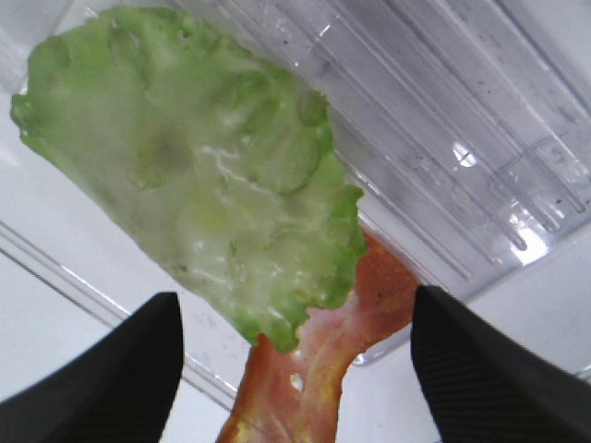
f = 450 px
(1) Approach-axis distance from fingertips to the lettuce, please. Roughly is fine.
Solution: It's 20mm.
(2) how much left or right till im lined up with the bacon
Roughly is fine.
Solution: I'd say 9mm to the right.
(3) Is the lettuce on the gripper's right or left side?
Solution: Going by the photo, left.
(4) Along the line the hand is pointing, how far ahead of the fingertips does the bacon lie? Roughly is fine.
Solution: 40mm or so.
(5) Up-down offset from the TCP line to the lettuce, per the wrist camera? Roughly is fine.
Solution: It's 34mm up.
